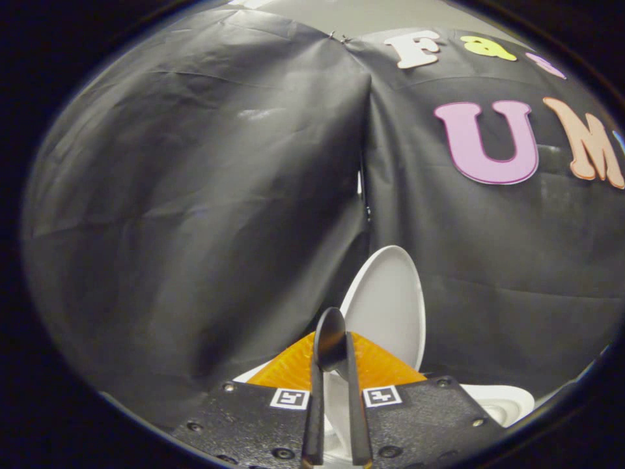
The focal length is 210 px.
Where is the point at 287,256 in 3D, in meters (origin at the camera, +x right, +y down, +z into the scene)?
(-0.046, 0.045, 0.379)

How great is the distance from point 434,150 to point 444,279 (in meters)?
0.415

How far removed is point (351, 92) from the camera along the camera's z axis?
49.7 cm

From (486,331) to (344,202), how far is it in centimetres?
56.7

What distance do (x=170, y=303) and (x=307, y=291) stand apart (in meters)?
0.261

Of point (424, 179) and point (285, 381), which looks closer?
point (285, 381)

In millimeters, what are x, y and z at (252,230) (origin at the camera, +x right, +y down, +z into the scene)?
(-99, -8, 337)

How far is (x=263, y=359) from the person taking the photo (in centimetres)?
30.5

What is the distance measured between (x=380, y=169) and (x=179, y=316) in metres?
0.598

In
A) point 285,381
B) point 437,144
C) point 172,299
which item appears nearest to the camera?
point 285,381

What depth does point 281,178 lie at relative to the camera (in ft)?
1.206

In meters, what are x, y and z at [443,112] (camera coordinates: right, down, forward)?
(0.386, -0.447, 0.445)

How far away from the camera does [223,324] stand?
11.40 inches

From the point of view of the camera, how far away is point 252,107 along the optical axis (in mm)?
354

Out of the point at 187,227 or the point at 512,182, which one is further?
the point at 512,182

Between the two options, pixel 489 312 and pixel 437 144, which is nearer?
pixel 489 312

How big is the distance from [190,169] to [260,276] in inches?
9.46

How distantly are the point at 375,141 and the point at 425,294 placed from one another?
0.523m

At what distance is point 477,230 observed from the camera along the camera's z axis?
405 mm

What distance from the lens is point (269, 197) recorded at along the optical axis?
0.355 metres

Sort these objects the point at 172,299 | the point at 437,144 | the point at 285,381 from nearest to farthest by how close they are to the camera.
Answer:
the point at 285,381 → the point at 172,299 → the point at 437,144

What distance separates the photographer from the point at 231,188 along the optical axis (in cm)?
32.0

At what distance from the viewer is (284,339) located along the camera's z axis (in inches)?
13.34
